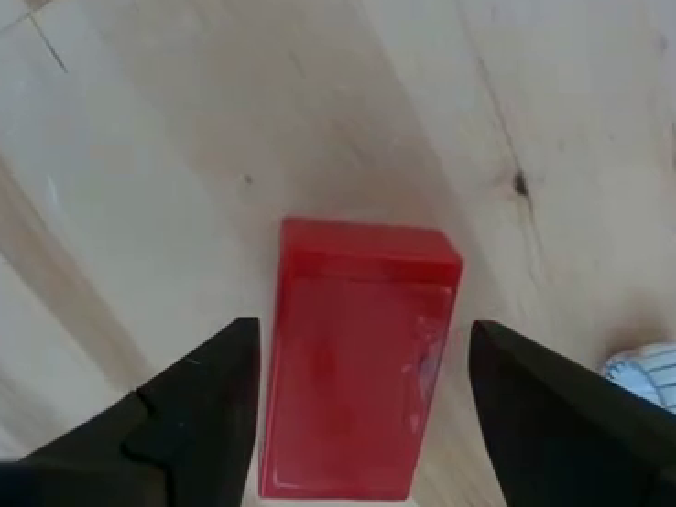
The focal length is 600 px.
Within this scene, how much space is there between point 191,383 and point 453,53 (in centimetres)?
7.7

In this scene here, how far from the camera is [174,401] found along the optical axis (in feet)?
0.235

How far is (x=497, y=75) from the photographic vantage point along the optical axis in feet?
0.379

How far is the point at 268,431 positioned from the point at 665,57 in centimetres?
10.9

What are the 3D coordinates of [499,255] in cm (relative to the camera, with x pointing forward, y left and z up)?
(13.1, -3.5, 0.0)

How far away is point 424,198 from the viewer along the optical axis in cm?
12.4

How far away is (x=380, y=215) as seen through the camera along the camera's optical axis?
0.410ft

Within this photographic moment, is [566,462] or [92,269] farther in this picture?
[92,269]

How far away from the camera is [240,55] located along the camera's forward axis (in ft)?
0.358

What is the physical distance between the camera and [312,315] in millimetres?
114

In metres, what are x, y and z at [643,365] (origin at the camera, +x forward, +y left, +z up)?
(0.127, -0.064, -0.023)

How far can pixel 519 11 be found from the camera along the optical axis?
0.364ft

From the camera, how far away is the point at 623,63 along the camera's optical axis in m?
0.117

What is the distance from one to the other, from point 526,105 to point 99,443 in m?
0.097

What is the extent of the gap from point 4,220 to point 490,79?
0.100m

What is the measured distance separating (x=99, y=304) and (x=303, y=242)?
1.93 inches

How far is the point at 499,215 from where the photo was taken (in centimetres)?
12.7

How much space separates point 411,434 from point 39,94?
0.328ft

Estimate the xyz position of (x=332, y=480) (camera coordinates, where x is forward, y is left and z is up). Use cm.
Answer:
(13.1, 0.1, -5.0)

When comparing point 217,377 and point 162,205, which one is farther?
point 162,205

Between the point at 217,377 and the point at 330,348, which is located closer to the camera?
the point at 217,377
